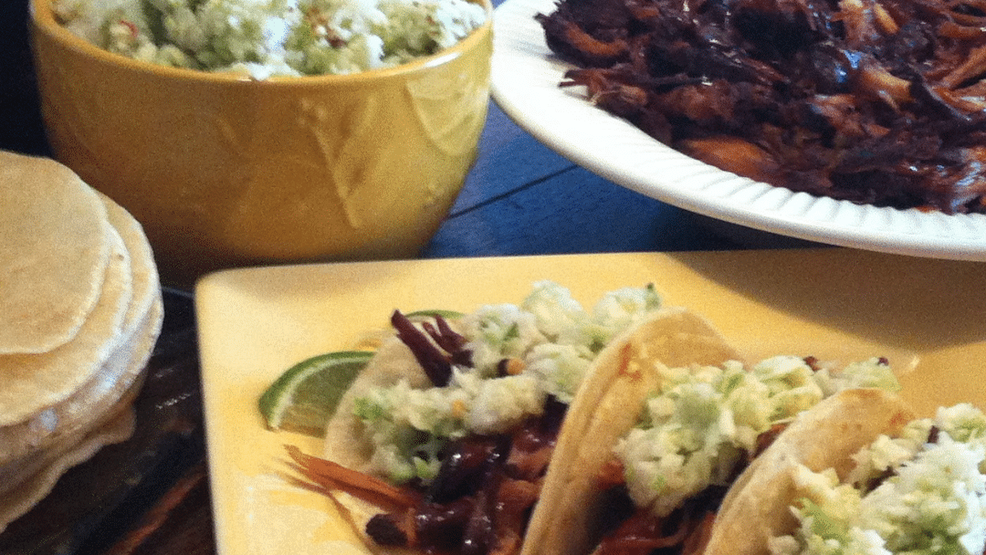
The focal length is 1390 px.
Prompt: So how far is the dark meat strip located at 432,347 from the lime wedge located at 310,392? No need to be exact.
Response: 4cm or so.

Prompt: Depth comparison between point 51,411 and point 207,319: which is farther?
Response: I'd go with point 207,319.

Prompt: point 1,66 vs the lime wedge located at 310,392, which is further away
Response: It's point 1,66.

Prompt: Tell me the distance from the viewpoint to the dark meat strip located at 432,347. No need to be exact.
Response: The camera is 44cm from the dark meat strip located at 432,347.

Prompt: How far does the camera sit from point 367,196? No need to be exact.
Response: Roughly 46cm.

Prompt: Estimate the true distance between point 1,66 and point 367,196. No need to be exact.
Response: 14cm

